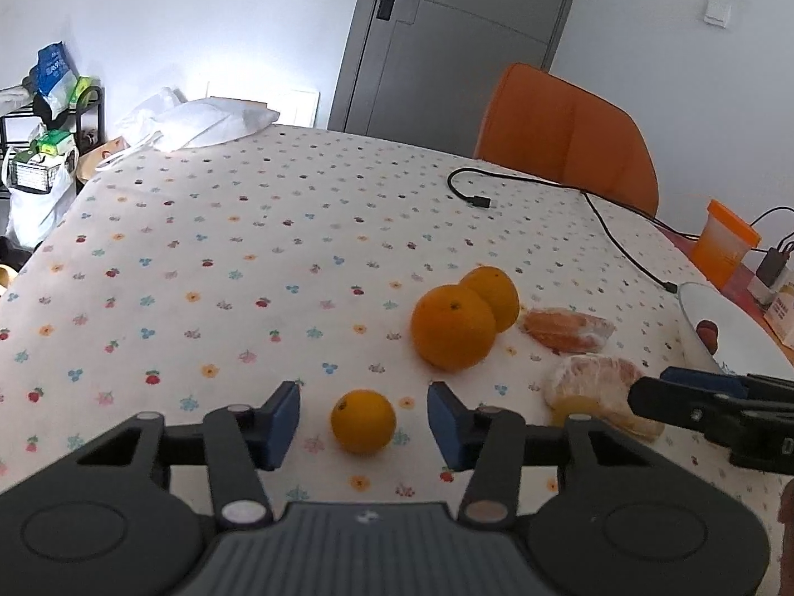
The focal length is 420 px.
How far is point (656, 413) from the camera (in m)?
0.15
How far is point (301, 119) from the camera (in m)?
1.57
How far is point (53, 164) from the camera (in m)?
1.09
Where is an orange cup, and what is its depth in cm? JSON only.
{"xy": [715, 240], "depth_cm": 43.4}
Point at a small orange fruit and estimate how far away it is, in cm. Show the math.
Pixel: (452, 323)
Edge pixels: (421, 297), (483, 359)
Apparent size = sqrt((483 - 421)^2 + (359 - 297)^2) = 88 px
Real size: about 4.2 cm
Distance = focal length * real size / apparent size = 420 * 4.2 / 88 = 20.0 cm
